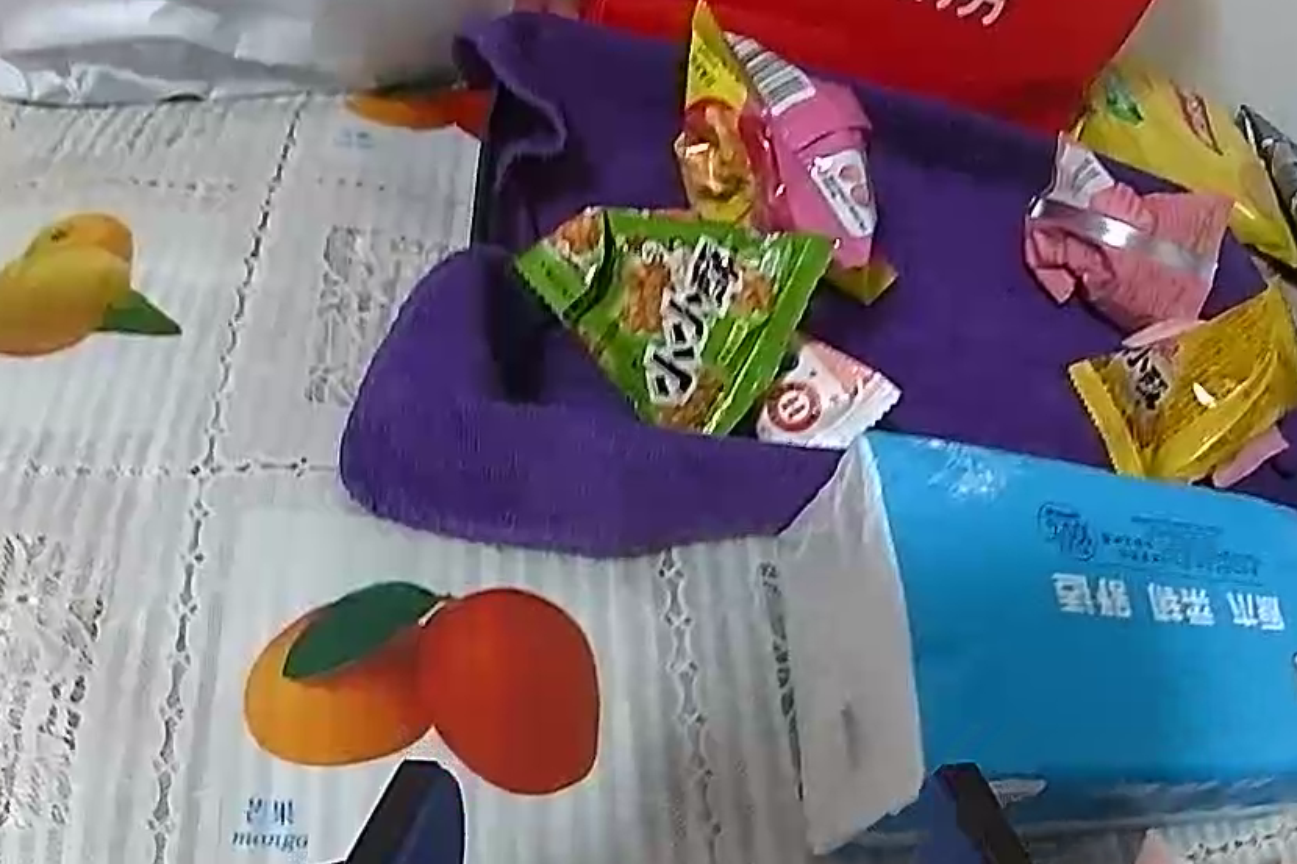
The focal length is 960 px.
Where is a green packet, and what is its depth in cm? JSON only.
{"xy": [685, 308], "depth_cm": 23.7}
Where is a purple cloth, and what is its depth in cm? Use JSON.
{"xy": [485, 428], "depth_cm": 21.5}
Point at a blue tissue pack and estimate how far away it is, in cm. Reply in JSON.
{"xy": [1127, 647], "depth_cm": 19.5}
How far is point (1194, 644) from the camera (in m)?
0.202
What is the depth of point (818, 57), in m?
0.359
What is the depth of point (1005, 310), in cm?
34.7
